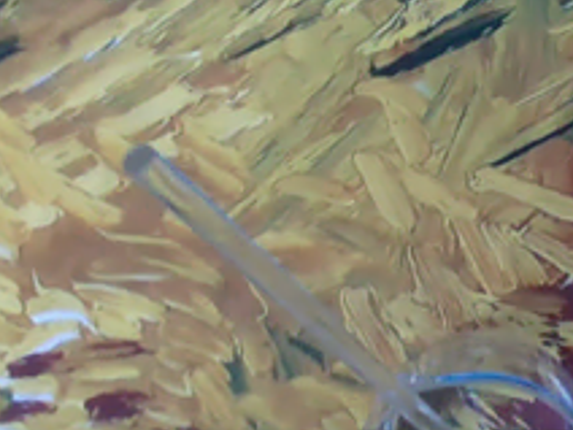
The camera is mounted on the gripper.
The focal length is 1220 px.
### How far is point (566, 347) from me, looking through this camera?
about 0.50 meters

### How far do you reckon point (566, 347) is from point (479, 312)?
about 0.04 meters

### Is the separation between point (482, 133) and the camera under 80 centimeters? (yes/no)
yes

